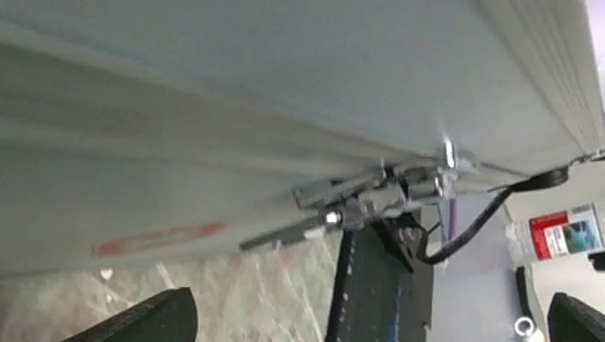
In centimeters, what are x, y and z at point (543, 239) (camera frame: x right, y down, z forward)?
(33.3, 9.3, 84.0)

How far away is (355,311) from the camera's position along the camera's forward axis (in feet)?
1.217

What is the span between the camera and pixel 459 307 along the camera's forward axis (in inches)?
22.34

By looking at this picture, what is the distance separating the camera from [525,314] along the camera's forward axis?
2.686 feet

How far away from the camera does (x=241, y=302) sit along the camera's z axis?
0.278m

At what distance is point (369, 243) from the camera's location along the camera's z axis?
0.417m

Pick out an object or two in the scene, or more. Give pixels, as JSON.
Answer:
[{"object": "ribbed case wall", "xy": [212, 36]}]

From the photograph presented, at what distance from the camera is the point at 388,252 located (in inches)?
17.42

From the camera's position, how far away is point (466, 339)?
56.0cm

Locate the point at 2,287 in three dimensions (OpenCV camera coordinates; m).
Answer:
(-0.081, 0.032, 0.184)

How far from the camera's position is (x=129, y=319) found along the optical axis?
122 millimetres

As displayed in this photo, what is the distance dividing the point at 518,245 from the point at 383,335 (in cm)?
52.3
